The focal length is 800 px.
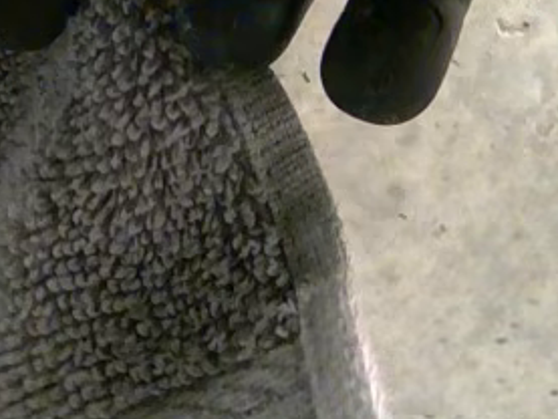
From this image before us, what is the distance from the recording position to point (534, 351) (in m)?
0.673

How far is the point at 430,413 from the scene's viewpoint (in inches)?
27.10

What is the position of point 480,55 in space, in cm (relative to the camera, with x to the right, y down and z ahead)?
(16.5, -12.9, 68.9)

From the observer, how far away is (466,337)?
68.5 centimetres

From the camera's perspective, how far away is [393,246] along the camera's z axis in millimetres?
699

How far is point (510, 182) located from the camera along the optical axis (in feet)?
2.236

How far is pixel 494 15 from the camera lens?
688 millimetres

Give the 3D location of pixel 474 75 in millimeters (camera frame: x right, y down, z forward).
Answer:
(159, -113, 690)

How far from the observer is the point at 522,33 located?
68.3cm

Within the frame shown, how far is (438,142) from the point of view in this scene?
0.694 metres

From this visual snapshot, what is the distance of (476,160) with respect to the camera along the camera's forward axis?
68.7 cm
